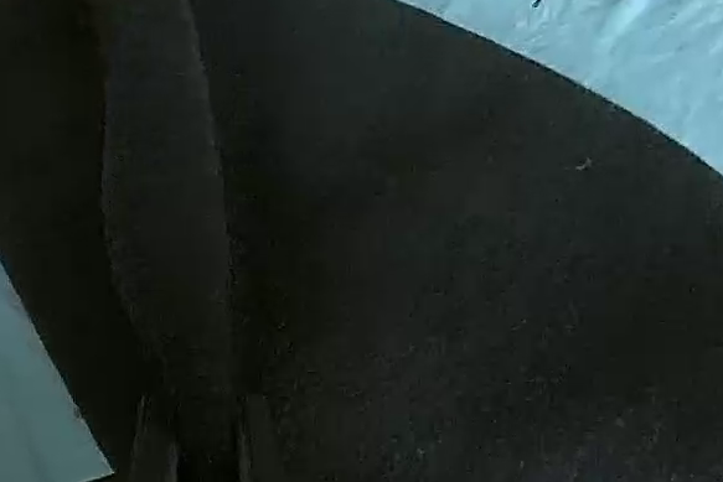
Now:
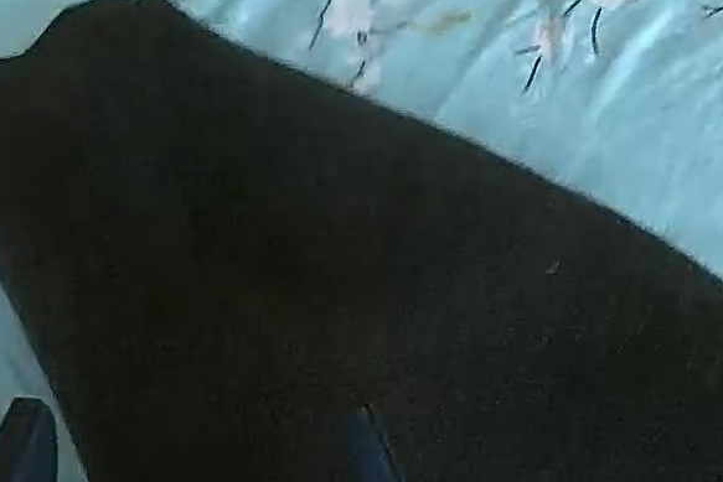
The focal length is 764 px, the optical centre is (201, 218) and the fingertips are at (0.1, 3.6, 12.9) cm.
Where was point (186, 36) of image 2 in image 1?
out of view
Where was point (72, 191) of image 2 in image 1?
[38, 58]
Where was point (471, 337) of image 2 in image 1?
[501, 233]
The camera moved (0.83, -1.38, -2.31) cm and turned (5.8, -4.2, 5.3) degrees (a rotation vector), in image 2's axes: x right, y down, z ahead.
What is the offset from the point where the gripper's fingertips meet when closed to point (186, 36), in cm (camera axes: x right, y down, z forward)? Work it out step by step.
Match in image 1: out of view, so can't triangulate
Estimated depth: about 31.4 cm
Right of the camera: about -0.6 cm
Down from the camera: about -7.7 cm
Offset = (right, down, depth) - fingertips = (-0.6, -7.7, 31.4) - (0.1, 3.6, 12.9) = (-0.7, -11.3, 18.5) cm
Is that point where the fingertips would close? no
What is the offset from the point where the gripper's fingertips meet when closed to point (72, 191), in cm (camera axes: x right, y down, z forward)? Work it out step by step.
Match in image 1: (38, 58)
Lens distortion: too large to triangulate
Estimated depth: about 27.4 cm
Right of the camera = (x - centre x) * depth / focal length = (72 - 201) * 27.4 / 764 = -4.6 cm
Down from the camera = (y - centre y) * depth / focal length = (191 - 218) * 27.4 / 764 = -1.0 cm
Offset = (right, down, depth) - fingertips = (-4.6, -1.0, 27.4) - (0.1, 3.6, 12.9) = (-4.7, -4.6, 14.5) cm
Is that point where the fingertips would close? no
